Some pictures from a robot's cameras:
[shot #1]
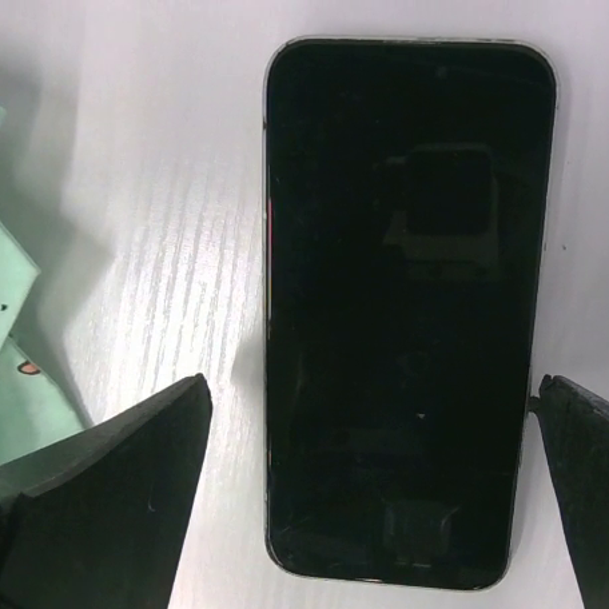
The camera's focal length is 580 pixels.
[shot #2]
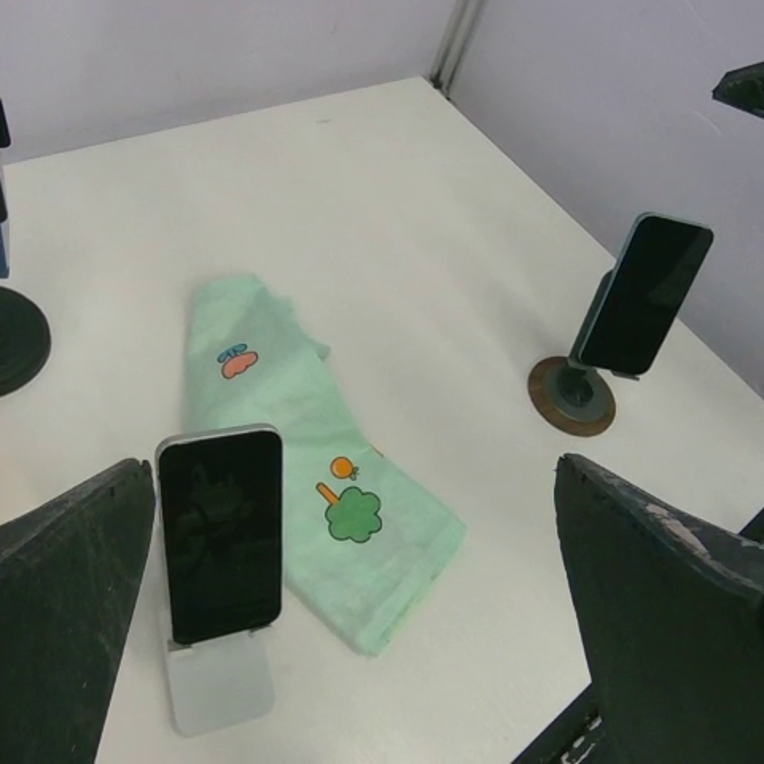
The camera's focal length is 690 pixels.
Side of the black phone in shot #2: left.
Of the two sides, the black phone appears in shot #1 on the right.
